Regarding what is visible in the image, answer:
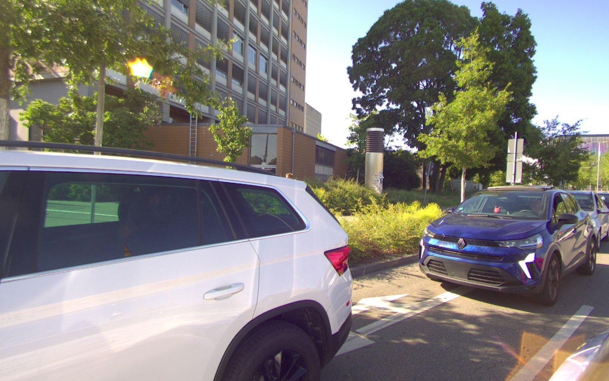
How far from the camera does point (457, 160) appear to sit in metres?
11.0

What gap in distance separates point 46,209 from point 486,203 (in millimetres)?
7157

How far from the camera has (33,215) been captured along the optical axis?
51.7 inches

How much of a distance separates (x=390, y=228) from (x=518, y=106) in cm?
2899

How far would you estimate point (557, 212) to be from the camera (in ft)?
18.0

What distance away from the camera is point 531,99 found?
93.8 feet

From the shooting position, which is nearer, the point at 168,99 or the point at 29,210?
the point at 29,210

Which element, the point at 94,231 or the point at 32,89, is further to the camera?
the point at 32,89

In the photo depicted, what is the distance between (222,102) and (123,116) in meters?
17.7

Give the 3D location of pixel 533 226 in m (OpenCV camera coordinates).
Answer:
(3.09, 0.47, 4.66)

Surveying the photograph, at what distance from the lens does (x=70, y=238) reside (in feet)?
8.54

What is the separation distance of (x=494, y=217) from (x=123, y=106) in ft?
68.9

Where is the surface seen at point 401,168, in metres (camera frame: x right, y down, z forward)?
(11.60, -2.53, 41.13)

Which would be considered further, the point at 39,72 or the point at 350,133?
the point at 350,133

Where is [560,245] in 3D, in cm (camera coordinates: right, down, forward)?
(344, 71, 464)

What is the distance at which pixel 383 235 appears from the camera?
717 centimetres

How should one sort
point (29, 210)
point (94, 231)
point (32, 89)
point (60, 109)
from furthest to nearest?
point (60, 109) → point (32, 89) → point (94, 231) → point (29, 210)

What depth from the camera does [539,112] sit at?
2988cm

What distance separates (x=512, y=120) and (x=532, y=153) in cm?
1492

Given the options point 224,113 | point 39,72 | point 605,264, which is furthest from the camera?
point 224,113

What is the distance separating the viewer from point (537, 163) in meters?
19.4

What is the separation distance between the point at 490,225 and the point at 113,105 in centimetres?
2335

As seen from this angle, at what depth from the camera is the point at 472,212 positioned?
18.4 ft
